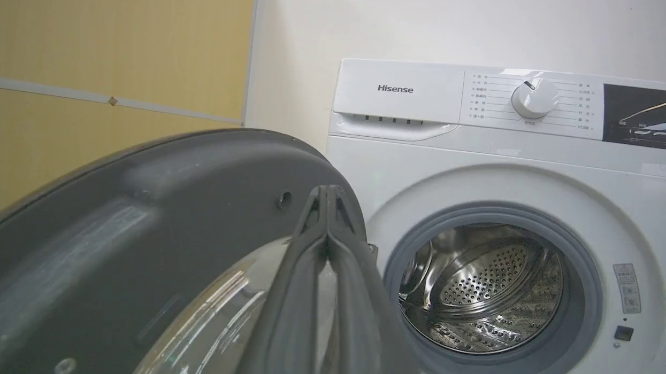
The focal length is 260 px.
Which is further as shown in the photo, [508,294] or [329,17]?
[329,17]

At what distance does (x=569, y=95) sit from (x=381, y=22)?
2.664 feet

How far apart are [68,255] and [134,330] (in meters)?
0.057

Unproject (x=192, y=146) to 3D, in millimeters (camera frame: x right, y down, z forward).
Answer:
(-102, -29, 186)

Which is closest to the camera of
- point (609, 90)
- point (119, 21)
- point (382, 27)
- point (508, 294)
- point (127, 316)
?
point (127, 316)

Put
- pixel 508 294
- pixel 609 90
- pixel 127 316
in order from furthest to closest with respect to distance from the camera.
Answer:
pixel 508 294, pixel 609 90, pixel 127 316

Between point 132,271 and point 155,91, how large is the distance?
0.720 meters

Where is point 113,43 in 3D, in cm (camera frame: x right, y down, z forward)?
(-49.7, -32.6, 55.5)

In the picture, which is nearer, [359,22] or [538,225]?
[538,225]

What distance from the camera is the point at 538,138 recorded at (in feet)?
1.214

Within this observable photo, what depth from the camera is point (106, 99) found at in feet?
1.880

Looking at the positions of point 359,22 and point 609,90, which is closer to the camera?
point 609,90

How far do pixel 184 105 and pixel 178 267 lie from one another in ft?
2.552

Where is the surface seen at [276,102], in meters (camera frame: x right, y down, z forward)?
(-0.246, -0.362, 1.110)

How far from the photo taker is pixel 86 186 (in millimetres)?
140

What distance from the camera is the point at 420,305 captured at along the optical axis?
81.6 centimetres

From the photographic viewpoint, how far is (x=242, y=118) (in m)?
1.065

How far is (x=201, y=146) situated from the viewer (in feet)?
0.626

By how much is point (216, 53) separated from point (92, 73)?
420 millimetres

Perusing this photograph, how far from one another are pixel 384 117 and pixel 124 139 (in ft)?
2.115

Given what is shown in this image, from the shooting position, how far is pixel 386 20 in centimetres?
97.3

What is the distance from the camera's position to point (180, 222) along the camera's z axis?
17.0 cm

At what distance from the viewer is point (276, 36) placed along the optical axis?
1.069 m
